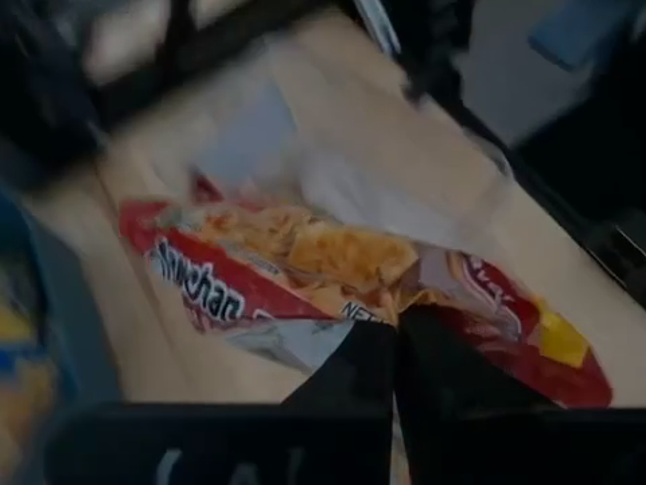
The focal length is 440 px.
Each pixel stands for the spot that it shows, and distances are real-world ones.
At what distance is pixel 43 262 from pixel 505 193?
388 millimetres

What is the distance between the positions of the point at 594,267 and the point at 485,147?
143mm

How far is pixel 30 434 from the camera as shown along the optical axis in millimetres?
285

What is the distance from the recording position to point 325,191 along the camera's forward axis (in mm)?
412

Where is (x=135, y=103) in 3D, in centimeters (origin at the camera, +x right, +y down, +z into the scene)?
(-20.8, -15.6, 50.4)

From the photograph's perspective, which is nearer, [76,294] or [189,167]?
[76,294]

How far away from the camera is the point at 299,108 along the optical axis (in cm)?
46.3

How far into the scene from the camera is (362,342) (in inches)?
3.06

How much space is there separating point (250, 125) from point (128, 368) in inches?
9.22

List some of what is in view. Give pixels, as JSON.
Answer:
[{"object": "red-and-yellow Maruchan packet", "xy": [329, 276]}]

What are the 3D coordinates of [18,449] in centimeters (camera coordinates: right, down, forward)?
(-18.7, 12.8, 28.1)

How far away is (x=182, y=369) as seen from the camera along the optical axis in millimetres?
376

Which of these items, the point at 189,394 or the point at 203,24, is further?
the point at 203,24

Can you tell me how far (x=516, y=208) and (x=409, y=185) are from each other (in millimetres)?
95

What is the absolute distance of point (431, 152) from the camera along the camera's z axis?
40.6cm

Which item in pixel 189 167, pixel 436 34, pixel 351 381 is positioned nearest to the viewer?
pixel 351 381

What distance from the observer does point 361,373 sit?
0.07m

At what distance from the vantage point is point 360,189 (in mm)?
406
